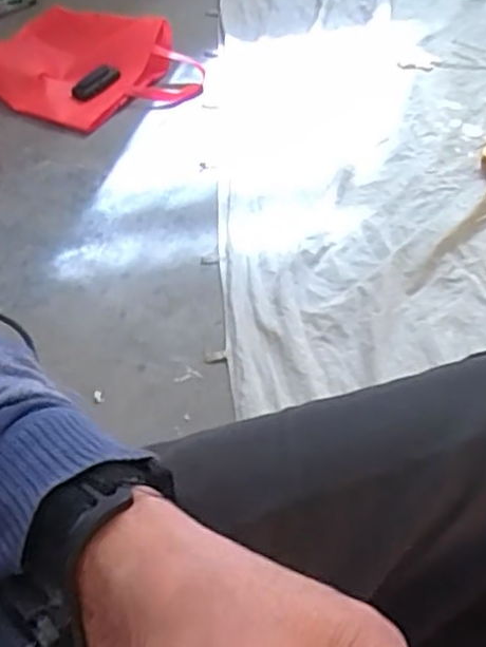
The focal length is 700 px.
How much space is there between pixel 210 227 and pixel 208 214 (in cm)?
2.6

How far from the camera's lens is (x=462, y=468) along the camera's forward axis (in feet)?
1.162

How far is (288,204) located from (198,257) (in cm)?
18.0

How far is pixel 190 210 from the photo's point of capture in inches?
46.03

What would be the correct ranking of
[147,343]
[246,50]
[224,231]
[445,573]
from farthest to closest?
[246,50] → [224,231] → [147,343] → [445,573]

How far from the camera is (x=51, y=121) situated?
4.353 ft

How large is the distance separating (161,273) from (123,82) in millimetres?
517

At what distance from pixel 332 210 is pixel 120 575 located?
96.6 cm

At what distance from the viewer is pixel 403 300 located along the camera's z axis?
3.294 ft

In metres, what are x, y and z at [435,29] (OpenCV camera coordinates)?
(0.417, -0.639, 1.461)

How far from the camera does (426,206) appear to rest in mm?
1124

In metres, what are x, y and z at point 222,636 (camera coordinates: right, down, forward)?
(-0.005, 0.086, 0.200)

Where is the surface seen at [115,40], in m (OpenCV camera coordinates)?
(-0.260, -0.580, 1.407)

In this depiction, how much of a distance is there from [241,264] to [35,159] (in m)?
0.477

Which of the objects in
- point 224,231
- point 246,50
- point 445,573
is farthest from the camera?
point 246,50

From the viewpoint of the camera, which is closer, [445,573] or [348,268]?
[445,573]

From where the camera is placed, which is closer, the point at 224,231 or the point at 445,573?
the point at 445,573

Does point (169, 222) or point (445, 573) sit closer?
point (445, 573)

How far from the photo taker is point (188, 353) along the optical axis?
100.3 centimetres

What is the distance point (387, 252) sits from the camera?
1068 mm

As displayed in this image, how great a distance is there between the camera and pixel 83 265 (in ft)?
3.609

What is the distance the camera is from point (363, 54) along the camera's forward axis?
147.8cm

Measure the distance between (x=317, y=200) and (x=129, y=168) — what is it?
447 mm
